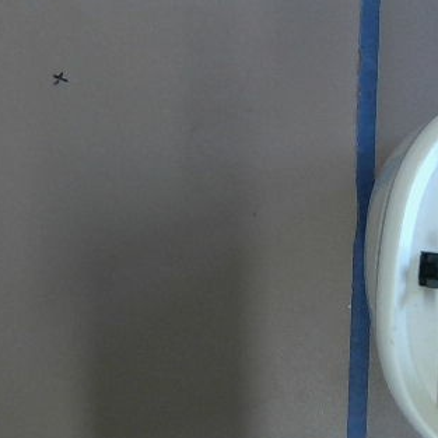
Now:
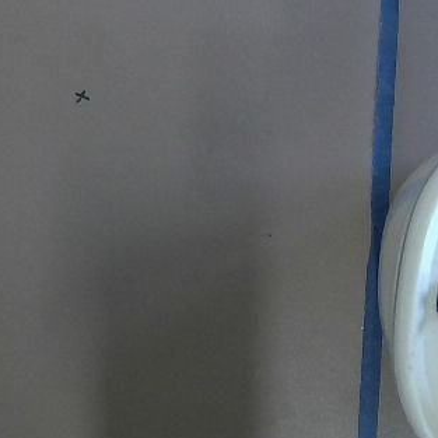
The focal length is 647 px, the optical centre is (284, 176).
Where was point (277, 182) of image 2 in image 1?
[261, 161]
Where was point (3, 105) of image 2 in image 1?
out of view
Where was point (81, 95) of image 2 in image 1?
[59, 77]
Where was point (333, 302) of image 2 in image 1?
[320, 281]
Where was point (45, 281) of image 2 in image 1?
[28, 268]
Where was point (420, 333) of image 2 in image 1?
[402, 307]
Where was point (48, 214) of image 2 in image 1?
[28, 200]
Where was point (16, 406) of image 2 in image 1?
[2, 394]
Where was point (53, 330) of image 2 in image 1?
[38, 317]
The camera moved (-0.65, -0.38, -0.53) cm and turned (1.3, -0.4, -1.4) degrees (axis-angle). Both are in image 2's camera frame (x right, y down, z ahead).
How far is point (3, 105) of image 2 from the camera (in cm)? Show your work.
Match in image 1: out of view, so can't triangulate
Estimated depth ≈ 36.1 cm
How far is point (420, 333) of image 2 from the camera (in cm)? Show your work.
Match in image 1: (402, 307)
Lens distortion: small
Without the rotation = (402, 307) rotated by (-1.3, 0.4, 1.4) degrees = (404, 325)
Disparity in x = 404 - 420 = -16 px
Pixels from centre = 404 - 284 = 120 px
Depth = (focal length · move right - pixels from centre · move ahead) / disparity = (647 · (-0.65) - 120 · (-0.53)) / (-16) = (-420.55 - (-63.6)) / (-16) = -356.95 / (-16) = 22.3 cm
